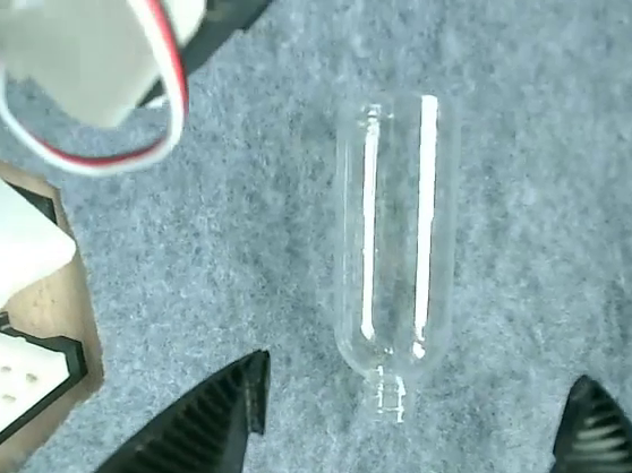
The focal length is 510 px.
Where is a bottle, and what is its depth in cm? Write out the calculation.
Pixel: (396, 138)
Opposite edges: (387, 417), (399, 95)
Size in pixels = √((399 − 387)² + (417 − 95)²) = 322 px
Physical size ≈ 12.7 cm
Distance = focal length × physical size / size in pixels = 510 × 12.7 / 322 = 20.1 cm
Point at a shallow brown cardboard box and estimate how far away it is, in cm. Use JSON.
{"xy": [52, 308], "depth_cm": 19.0}
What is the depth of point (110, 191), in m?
0.188
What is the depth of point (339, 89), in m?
0.193
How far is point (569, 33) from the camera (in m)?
0.199
